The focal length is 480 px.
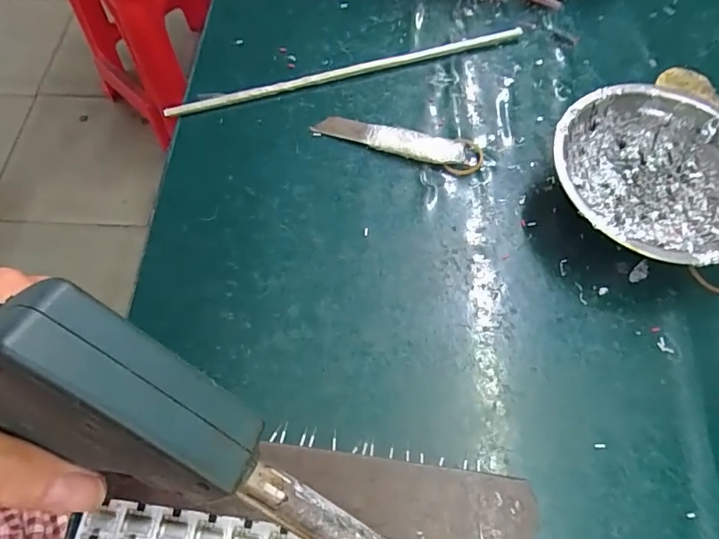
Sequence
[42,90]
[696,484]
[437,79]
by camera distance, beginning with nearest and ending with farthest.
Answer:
[696,484]
[437,79]
[42,90]

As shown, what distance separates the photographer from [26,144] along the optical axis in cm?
146.2

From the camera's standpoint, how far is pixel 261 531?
236 mm

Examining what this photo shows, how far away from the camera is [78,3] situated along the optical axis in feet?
4.340

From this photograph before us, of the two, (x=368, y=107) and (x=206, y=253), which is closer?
(x=206, y=253)

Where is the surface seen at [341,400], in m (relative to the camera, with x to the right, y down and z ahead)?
(-0.010, 0.071, 0.263)

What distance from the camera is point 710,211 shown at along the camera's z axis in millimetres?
305

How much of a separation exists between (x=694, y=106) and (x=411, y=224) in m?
0.193

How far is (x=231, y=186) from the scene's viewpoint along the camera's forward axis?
0.323m

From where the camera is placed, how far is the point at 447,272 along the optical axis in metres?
0.297

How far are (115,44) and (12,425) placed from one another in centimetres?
147.5

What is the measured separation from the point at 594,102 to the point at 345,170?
0.164 m

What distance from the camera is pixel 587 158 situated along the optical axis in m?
0.324

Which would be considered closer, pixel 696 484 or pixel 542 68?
pixel 696 484

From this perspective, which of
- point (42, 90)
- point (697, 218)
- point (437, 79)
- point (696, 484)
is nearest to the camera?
point (696, 484)

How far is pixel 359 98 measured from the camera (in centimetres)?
35.8

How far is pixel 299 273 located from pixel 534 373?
0.148m

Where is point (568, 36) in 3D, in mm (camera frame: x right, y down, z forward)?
(165, -184, 382)

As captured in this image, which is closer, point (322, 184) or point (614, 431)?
point (614, 431)

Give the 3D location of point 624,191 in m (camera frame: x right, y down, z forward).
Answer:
(0.171, -0.050, 0.313)

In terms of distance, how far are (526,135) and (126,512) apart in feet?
1.088

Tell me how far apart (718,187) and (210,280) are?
324 mm

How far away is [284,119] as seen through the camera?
351 mm
